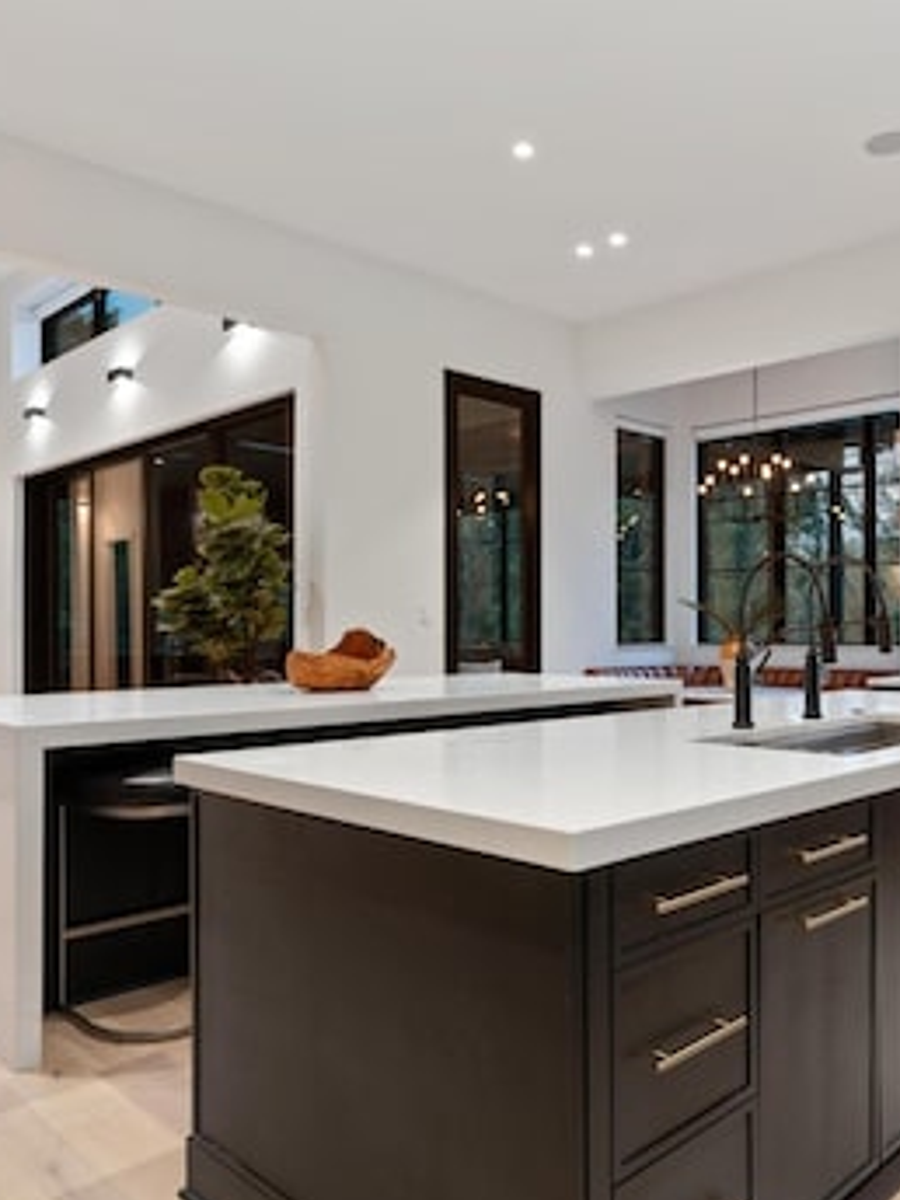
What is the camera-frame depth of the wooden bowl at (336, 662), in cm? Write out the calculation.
Edge pixels: (286, 661), (395, 658)
Actual span across the line of sight ≈ 37.1 cm
Apparent span = √((395 - 286)² + (661 - 658)²) = 109 px
Focal length ≈ 1000 px
Depth = focal length · actual span / apparent span = 1000 · 37.1 / 109 = 340.4 cm
